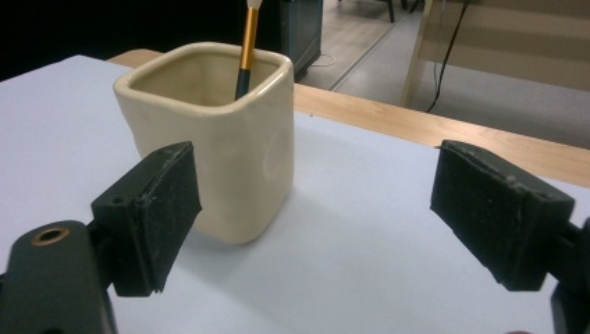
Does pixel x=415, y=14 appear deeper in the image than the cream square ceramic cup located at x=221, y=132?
yes

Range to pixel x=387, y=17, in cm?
Estimated at 310 centimeters.

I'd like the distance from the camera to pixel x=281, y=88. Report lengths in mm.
Roughly 170 millimeters.

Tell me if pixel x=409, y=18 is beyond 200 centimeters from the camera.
yes

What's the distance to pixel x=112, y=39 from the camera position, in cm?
Close to 107 centimeters.

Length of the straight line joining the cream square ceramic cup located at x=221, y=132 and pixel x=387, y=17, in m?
Best guess: 3.47 meters.

